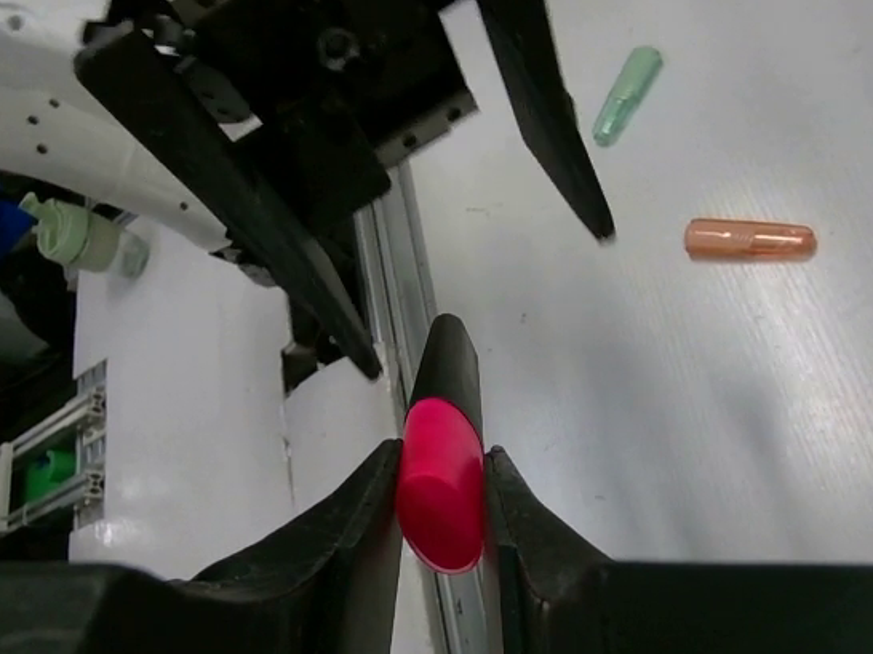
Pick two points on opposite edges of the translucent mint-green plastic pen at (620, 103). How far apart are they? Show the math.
Actual size ≈ 8.8 cm
Endpoints: (598, 144), (652, 48)
Size in pixels = √((652 − 598)² + (144 − 48)²) = 110 px
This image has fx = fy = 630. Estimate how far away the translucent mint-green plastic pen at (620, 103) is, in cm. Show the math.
Depth = focal length × actual size / size in pixels = 630 × 8.8 / 110 = 50.4 cm
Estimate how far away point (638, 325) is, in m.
0.48
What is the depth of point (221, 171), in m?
0.19
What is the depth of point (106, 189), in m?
0.47
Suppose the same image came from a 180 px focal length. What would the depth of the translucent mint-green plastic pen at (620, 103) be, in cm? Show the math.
Depth = focal length × actual size / size in pixels = 180 × 8.8 / 110 = 14.4 cm
